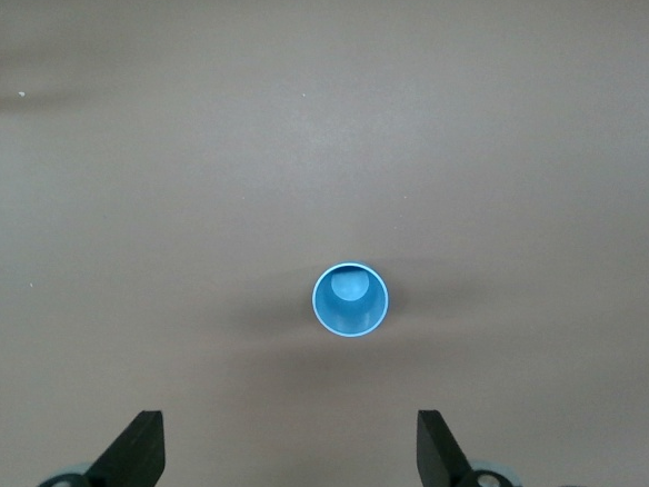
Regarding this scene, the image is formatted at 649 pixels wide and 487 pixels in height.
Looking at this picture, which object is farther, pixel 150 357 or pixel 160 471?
pixel 150 357

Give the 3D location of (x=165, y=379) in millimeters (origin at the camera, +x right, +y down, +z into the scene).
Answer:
(-215, 184, 570)

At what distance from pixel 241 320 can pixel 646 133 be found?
0.54m

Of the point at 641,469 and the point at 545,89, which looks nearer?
the point at 545,89

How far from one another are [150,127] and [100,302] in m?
0.24

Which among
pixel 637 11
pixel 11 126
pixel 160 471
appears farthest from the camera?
pixel 11 126

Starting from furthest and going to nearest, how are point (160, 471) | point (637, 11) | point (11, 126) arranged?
point (11, 126) → point (637, 11) → point (160, 471)

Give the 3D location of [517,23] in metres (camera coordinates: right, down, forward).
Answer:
(0.223, -0.254, 0.505)

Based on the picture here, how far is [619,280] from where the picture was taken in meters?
0.54

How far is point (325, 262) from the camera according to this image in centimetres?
54.6

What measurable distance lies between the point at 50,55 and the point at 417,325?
565 mm

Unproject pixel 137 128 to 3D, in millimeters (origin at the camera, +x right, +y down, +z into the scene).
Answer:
(-232, -142, 532)

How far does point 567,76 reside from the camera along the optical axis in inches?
20.08

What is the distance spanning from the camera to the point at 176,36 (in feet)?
1.70

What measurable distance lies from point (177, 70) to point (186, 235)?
0.655 feet

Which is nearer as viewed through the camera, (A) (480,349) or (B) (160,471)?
(B) (160,471)

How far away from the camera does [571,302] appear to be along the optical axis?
0.54m

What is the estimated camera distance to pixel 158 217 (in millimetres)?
545

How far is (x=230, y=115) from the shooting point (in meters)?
0.53

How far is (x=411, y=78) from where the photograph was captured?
0.52 m

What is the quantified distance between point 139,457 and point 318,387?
1.504ft

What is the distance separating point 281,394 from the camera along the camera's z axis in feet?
1.86

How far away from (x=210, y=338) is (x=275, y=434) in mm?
158
